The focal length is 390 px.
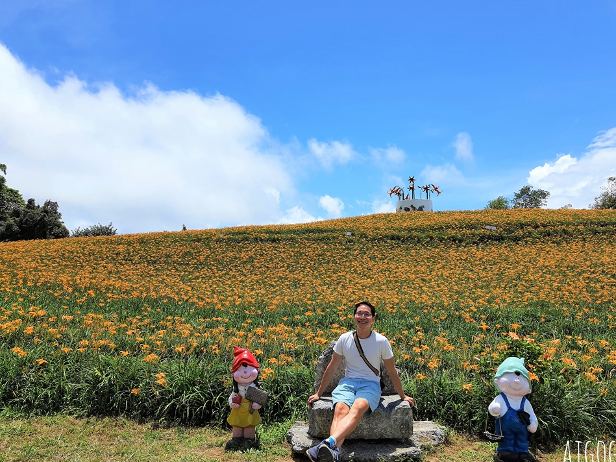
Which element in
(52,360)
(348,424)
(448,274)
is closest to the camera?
(348,424)

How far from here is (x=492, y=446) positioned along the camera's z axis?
4149 millimetres

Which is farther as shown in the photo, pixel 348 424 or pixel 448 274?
pixel 448 274

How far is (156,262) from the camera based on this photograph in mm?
16425

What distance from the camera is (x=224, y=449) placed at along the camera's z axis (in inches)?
159

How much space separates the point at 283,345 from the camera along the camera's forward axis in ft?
20.7

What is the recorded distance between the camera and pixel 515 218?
2265 cm

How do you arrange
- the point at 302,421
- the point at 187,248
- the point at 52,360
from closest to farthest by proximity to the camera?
the point at 302,421, the point at 52,360, the point at 187,248

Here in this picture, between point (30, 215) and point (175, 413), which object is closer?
point (175, 413)

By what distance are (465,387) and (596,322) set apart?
196 inches

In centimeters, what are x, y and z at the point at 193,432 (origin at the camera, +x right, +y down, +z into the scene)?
(-129, 227, 445)

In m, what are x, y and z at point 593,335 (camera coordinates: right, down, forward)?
(5.25, 1.93, 7.18)

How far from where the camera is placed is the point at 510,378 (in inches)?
157

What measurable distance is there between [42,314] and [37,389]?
7.01ft

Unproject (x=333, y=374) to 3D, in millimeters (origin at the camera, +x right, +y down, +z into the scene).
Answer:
(284, 1565, 4276)

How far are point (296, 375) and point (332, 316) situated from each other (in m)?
3.30

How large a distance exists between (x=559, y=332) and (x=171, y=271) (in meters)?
11.9

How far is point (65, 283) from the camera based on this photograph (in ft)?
32.9

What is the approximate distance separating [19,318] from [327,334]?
17.4ft

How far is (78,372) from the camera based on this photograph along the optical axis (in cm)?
519

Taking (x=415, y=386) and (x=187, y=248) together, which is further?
(x=187, y=248)

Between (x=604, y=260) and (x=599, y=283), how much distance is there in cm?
376

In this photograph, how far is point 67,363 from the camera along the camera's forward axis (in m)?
5.41
